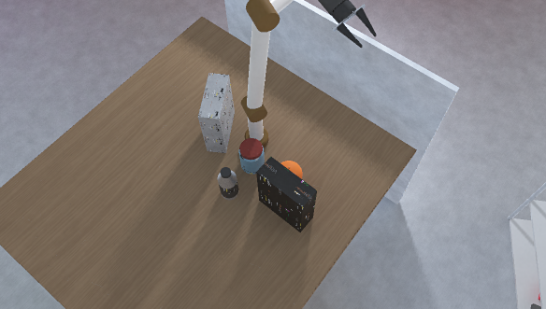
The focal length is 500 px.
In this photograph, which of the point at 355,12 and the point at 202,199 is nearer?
the point at 355,12

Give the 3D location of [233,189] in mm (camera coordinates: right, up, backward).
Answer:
(-116, -104, -1472)

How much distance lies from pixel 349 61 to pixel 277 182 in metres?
0.617

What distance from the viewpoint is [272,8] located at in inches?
43.60

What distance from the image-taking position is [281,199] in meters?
1.367

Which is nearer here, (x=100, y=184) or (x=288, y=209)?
(x=288, y=209)

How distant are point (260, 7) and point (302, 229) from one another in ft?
2.197

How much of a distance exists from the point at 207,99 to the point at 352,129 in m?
0.500

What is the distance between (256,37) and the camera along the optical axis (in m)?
1.173

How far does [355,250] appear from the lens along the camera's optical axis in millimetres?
2186

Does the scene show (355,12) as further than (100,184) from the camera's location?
No

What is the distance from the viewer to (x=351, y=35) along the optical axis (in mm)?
1425

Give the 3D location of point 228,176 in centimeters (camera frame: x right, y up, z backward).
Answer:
(-12.5, -6.3, -141.7)

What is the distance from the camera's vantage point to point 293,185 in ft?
4.351

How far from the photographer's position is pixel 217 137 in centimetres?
151.7

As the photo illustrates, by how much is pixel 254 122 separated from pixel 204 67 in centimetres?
40.4

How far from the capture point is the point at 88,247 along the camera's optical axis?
1.466 meters
